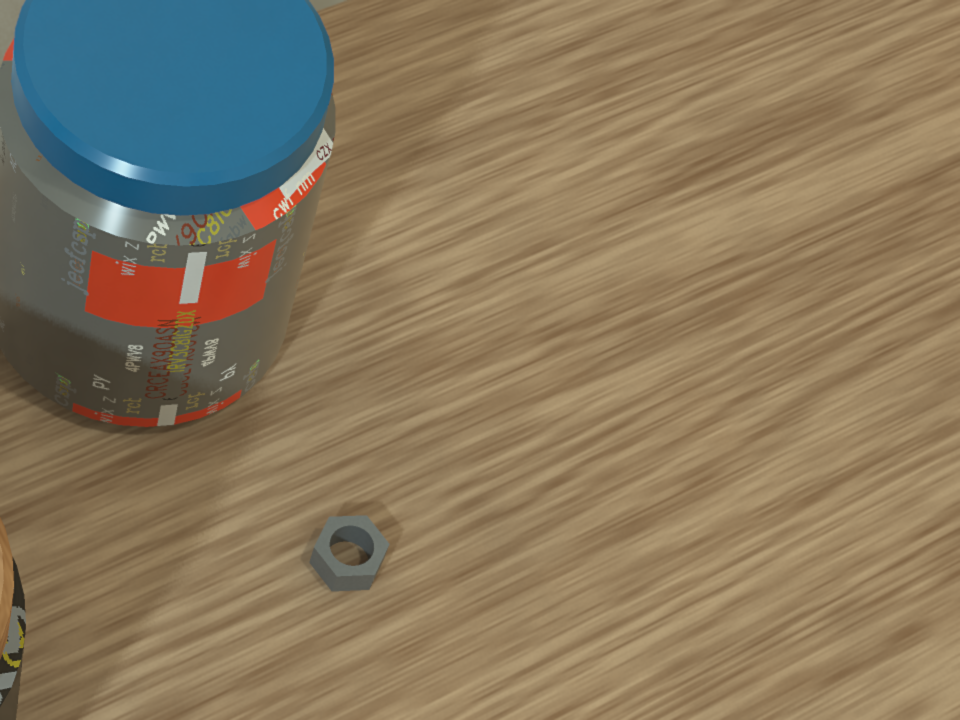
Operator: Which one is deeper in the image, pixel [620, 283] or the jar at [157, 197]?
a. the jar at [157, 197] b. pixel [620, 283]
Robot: b
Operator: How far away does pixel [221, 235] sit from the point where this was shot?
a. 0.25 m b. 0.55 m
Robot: b
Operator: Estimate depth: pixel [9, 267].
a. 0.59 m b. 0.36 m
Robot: a
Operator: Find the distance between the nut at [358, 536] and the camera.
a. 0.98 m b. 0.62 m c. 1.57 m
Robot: b
